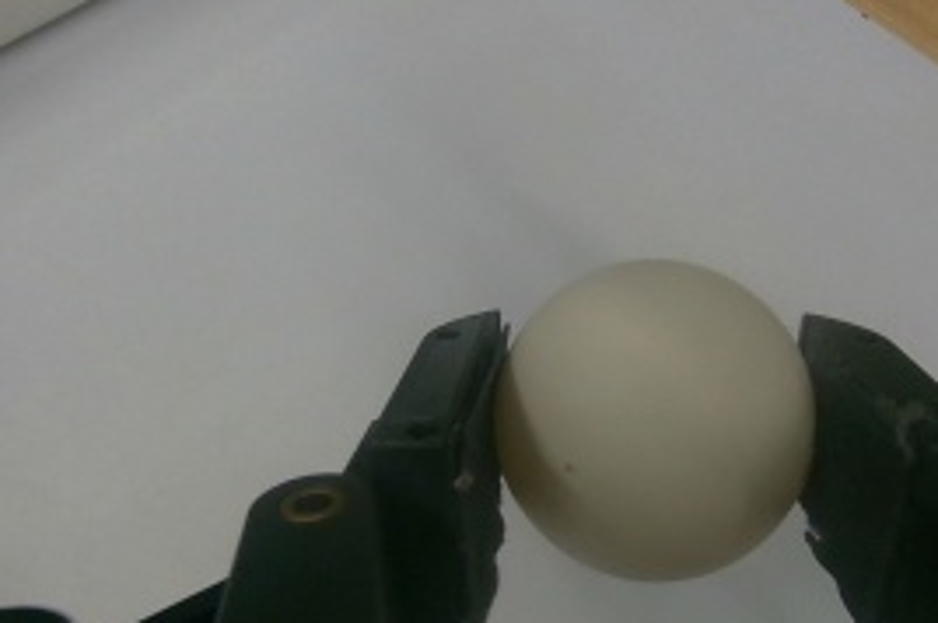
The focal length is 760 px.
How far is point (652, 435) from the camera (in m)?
0.084
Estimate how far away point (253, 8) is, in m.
0.313
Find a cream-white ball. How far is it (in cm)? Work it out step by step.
Pixel: (656, 418)
Opposite edges: (498, 420), (813, 420)
Size in the image = 813 − 498 = 315 px
Physical size ≈ 3.8 cm
Depth = focal length × physical size ÷ size in the image = 760 × 3.8 ÷ 315 = 9.2 cm
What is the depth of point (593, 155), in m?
0.295
